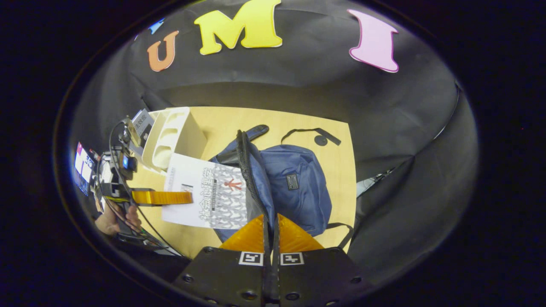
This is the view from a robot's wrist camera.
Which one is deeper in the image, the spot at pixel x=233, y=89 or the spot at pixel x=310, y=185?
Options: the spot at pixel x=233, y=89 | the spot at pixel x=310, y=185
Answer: the spot at pixel x=233, y=89
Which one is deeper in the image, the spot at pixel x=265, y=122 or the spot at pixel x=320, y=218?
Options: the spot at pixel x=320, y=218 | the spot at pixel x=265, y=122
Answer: the spot at pixel x=265, y=122
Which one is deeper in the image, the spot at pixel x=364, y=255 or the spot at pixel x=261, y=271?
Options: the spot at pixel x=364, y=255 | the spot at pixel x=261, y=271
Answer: the spot at pixel x=364, y=255
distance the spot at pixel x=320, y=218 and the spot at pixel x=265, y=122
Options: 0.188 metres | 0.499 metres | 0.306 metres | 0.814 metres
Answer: 0.499 metres
